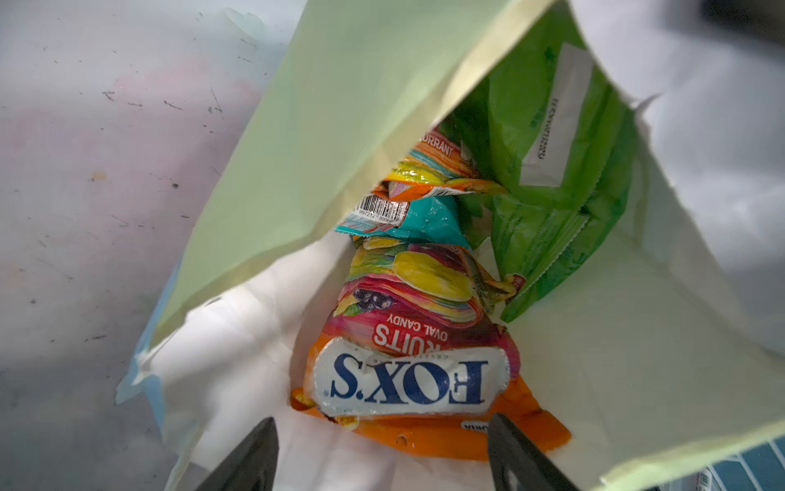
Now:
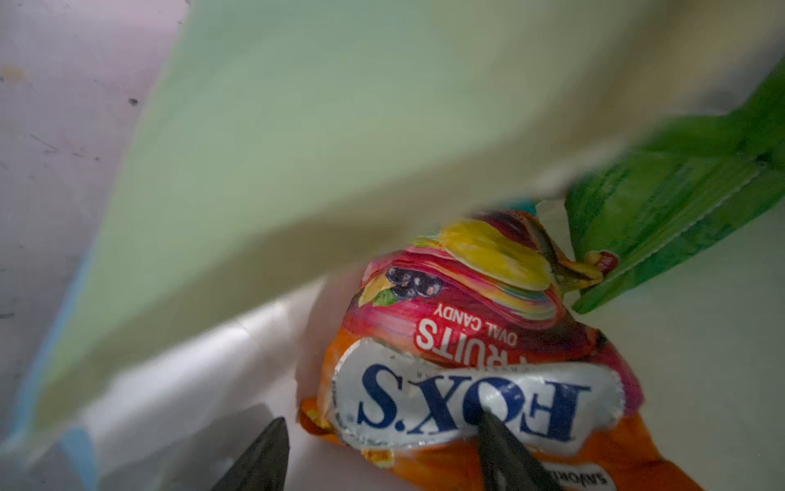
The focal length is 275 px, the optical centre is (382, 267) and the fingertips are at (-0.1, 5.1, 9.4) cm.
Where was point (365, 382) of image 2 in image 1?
[336, 366]
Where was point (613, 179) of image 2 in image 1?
[513, 222]
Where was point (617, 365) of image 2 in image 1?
[505, 345]
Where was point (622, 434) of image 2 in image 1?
[513, 393]
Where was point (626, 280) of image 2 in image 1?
[532, 294]
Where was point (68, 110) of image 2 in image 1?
[134, 196]
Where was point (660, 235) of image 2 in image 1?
[545, 261]
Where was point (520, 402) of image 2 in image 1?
[445, 380]
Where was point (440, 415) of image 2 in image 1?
[387, 387]
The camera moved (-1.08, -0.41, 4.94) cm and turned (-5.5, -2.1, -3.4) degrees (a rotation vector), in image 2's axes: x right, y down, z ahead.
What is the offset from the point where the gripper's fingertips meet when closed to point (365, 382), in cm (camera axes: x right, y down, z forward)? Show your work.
Match in image 1: (336, 366)
Lens distortion: small, but non-square pixels can throw off triangulation
Estimated depth ≈ 9.1 cm
Right of the camera ≈ -0.6 cm
Down from the camera ≈ 3.5 cm
From the fingertips = (right, down, depth) - fingertips = (-0.6, 3.5, 9.1) - (-0.1, 5.1, 9.4) = (-0.5, -1.6, -0.3) cm
Between the fingers? maybe
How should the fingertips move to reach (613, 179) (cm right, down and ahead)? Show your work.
Match in image 1: (513, 222)
Lens distortion: small
Corrected for the turn = (513, 222) rotated by (5.5, 2.1, 3.4) degrees = (532, 202)
Disparity in x = 532 - 613 = -81 px
Pixels from centre = 532 - 382 = 150 px
Depth = (focal length × move right - pixels from centre × move ahead) / disparity = (275 × (-1.08) - 150 × 4.94) / (-81) = (-297 - 741) / (-81) = -1038 / (-81) = 12.8 cm
Right of the camera ≈ 10.8 cm
Down from the camera ≈ -3.9 cm
From the fingertips = (right, down, depth) - fingertips = (10.8, -3.9, 12.8) - (-0.1, 5.1, 9.4) = (10.9, -9.0, 3.4) cm
Between the fingers? no
